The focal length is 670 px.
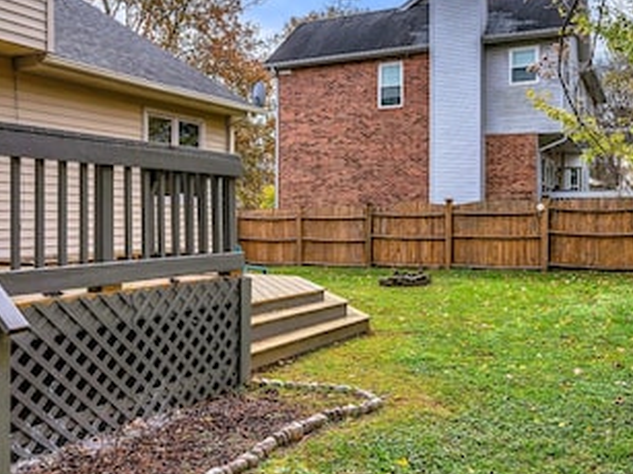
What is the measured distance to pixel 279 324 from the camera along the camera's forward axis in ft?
22.0

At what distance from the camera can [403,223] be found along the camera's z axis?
15.5 metres

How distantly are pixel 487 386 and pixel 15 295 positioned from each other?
369 cm

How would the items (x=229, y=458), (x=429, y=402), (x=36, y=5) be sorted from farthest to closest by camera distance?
1. (x=36, y=5)
2. (x=429, y=402)
3. (x=229, y=458)

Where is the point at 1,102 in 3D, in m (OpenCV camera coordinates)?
(-4.01, -1.73, 8.51)

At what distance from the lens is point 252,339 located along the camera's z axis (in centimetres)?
627

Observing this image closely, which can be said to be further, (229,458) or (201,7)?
(201,7)

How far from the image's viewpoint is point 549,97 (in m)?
16.7

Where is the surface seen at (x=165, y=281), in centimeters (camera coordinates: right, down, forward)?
(-114, 33, 509)

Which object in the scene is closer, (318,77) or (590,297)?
(590,297)

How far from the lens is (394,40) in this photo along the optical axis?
755 inches

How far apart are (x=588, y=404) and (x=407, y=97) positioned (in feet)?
48.5

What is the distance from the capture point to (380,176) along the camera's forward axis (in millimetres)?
19210

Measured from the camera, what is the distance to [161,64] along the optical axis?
38.3 ft

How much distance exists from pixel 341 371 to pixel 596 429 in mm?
2323

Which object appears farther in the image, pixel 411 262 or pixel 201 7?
pixel 201 7

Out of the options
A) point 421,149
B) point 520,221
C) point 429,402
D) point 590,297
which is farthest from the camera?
point 421,149

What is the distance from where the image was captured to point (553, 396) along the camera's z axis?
5.22 m

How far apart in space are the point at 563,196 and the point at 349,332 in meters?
13.4

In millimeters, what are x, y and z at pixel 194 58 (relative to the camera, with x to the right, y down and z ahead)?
(-4133, -6101, 22638)

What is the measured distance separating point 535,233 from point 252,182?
1523 centimetres

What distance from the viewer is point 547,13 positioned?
1713 cm

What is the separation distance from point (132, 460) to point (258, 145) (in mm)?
23557
